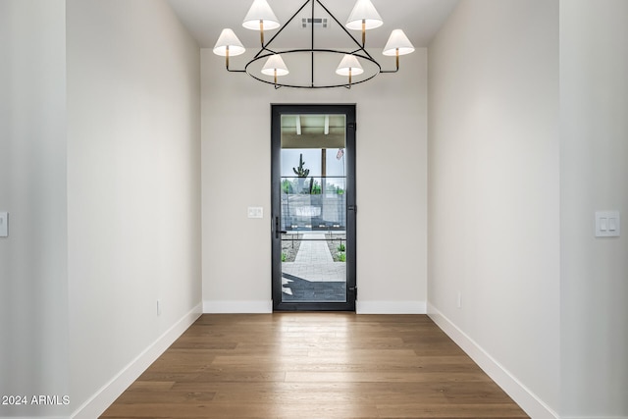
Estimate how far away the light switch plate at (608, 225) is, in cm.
219.7
